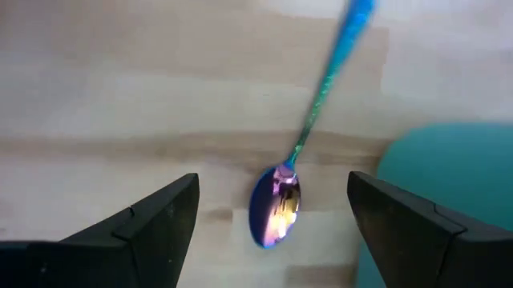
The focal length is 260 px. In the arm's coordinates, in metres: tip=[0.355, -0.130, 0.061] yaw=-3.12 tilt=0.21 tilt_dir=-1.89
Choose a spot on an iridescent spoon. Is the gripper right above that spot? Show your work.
Iridescent spoon: at (276, 203)
Going straight down, the gripper lands at: (262, 149)
Error right in the image ≈ 0.008 m
Error up in the image ≈ -0.035 m
Image right, in the arm's axes = (cos(yaw), sin(yaw)) = (cos(-3.12), sin(-3.12)) = (-1.000, -0.022)
Image up, in the arm's axes = (-sin(yaw), cos(yaw)) = (0.022, -1.000)
Move = error right · image right + error up · image up = 0.008 · (-1.000, -0.022) + (-0.035) · (0.022, -1.000) = (-0.009, 0.035) m
Goal = tip + move = (0.355, -0.130) + (-0.009, 0.035) = (0.346, -0.095) m
Length of the move = √((-0.009)² + 0.035²) = 0.036 m
Lined up (within 0.02 m)? 0.036 ≥ 0.02, so no
